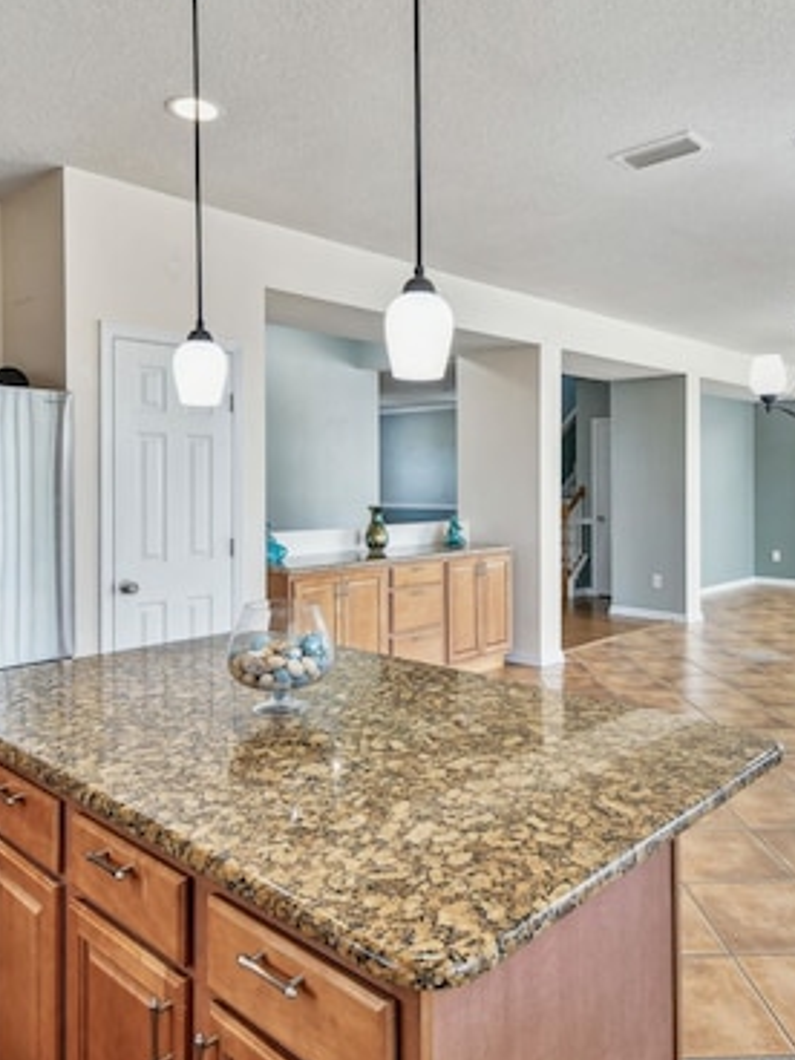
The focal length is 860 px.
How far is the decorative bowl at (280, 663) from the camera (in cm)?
179.1
